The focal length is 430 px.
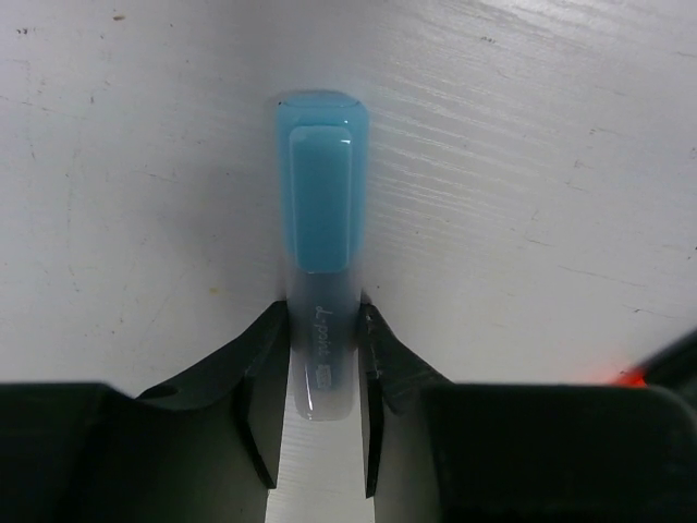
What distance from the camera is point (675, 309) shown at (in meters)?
0.14

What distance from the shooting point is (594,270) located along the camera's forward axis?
137mm

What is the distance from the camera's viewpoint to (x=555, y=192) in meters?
0.12

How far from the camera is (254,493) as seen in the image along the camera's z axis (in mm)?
90

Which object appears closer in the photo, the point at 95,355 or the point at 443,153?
the point at 443,153

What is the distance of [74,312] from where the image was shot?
154 mm

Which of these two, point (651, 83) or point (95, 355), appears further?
point (95, 355)

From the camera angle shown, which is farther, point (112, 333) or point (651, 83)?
point (112, 333)

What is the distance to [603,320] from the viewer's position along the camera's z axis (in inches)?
5.85

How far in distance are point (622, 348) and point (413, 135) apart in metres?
0.11

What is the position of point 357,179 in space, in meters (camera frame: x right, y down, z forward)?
(0.005, -0.023, 0.113)

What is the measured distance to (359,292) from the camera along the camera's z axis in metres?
0.14

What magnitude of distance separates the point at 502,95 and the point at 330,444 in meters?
0.16

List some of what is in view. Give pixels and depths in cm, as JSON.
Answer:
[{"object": "table", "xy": [545, 163], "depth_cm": 11.8}, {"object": "light blue stick", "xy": [322, 208], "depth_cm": 11.4}]

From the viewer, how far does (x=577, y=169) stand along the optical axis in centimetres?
11.8

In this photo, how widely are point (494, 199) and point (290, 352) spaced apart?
81mm

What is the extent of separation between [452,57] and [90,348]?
161 mm

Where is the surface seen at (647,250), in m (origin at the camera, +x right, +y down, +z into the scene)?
(0.096, -0.005, 0.132)
